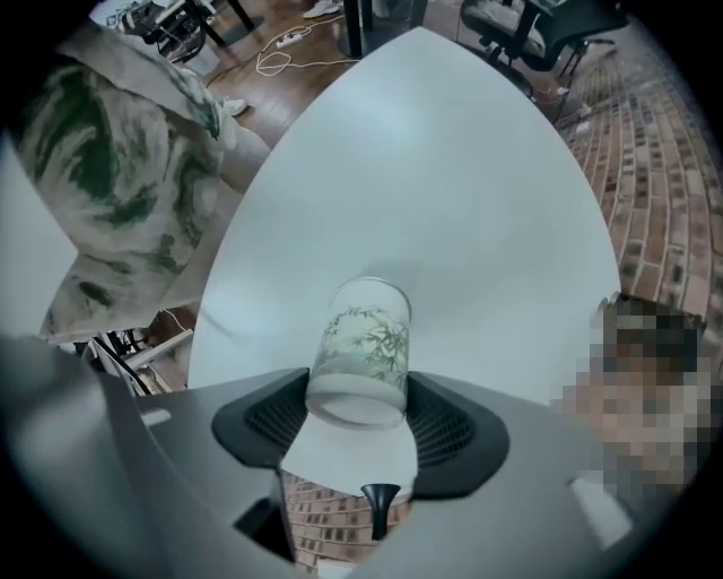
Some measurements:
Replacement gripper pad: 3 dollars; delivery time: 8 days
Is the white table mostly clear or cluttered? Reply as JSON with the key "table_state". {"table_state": "mostly clear"}
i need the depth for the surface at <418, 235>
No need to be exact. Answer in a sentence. It's roughly 145 mm from the lens.
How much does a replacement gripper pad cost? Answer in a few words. 3 dollars
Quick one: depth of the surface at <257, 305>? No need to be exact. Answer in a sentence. The surface at <257, 305> sits about 176 mm away.
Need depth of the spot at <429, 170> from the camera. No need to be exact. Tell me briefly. Somewhere near 129 mm.
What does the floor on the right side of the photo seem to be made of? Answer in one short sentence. It looks like it is made of reddish bricks.
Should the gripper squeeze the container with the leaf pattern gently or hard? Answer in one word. Gently
